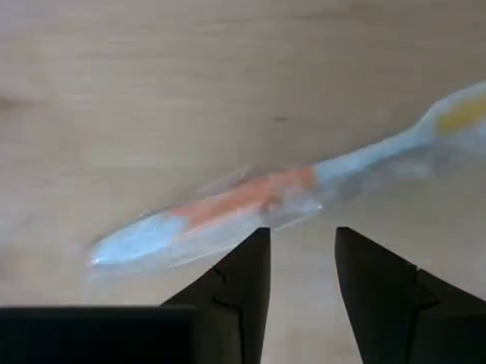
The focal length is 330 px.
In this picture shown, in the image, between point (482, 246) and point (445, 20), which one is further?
point (482, 246)

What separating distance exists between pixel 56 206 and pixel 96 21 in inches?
3.62

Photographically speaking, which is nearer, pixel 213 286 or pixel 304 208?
pixel 213 286

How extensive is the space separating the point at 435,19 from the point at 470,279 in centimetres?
10.5

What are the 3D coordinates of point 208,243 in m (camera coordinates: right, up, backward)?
(-0.015, -0.027, -0.147)

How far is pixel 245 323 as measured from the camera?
6.1 cm

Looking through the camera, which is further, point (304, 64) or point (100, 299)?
point (100, 299)

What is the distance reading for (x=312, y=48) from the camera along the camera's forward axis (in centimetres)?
8.7

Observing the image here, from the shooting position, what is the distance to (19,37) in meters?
0.11

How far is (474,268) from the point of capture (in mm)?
122

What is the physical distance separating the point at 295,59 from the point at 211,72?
25 millimetres

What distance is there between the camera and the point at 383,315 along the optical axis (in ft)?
0.22

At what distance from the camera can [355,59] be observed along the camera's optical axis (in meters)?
0.09

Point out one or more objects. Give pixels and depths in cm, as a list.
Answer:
- wrapped white-and-orange toothbrush (280, 197): 12.2 cm

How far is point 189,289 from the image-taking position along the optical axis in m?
0.07

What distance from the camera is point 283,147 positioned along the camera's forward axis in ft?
0.36

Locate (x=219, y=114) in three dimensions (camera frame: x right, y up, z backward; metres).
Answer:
(-0.007, 0.022, -0.106)

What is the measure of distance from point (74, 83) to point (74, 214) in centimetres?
6.8
